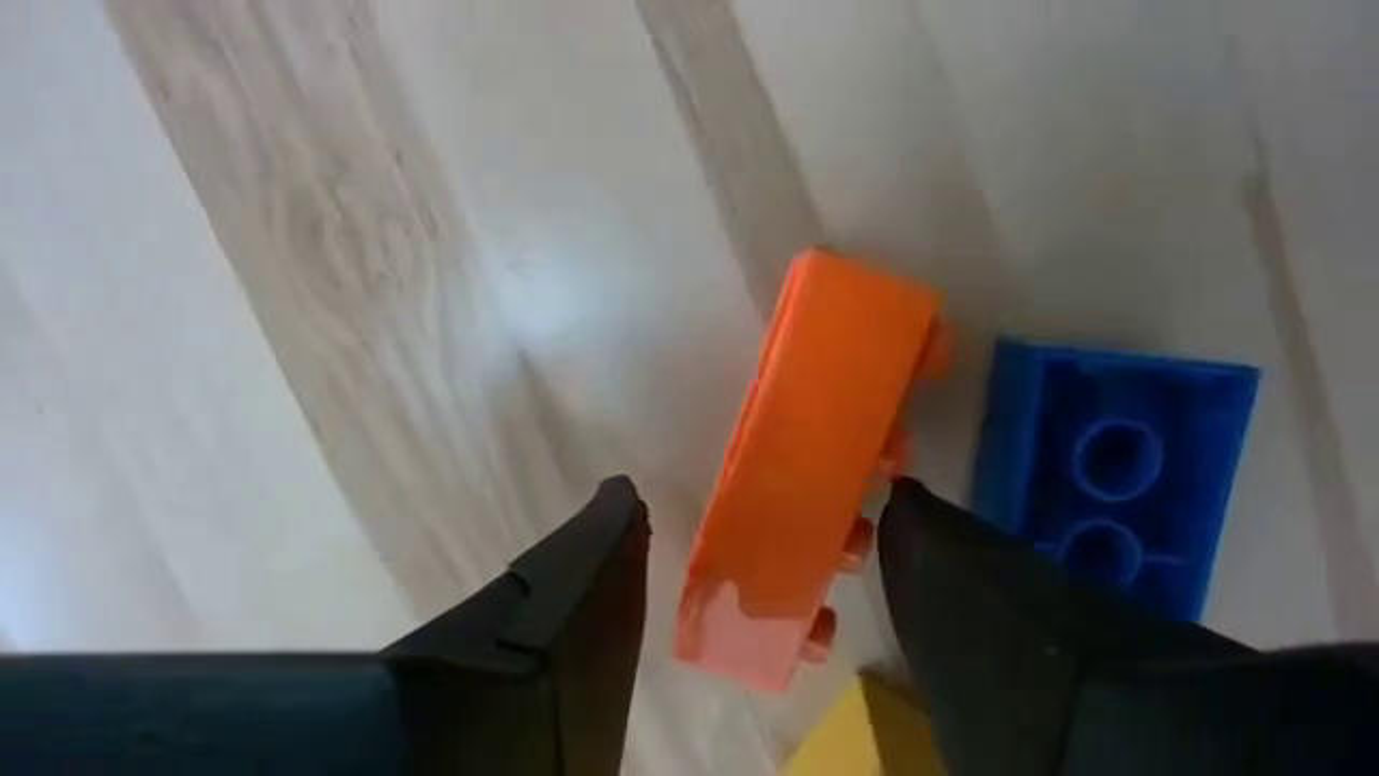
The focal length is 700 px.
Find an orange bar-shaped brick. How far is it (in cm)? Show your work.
Position in the image: (809, 464)
Edges: (739, 679), (880, 270)
Span in the image = sqrt((880 - 739)^2 + (679 - 270)^2) = 433 px
True span ≈ 6.7 cm
Depth = focal length * true span / span in the image = 700 * 6.7 / 433 = 10.8 cm
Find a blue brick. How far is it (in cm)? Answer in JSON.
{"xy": [1110, 464], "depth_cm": 10.4}
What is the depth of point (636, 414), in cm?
12.8
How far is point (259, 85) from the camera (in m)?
0.122
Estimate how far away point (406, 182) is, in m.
0.123
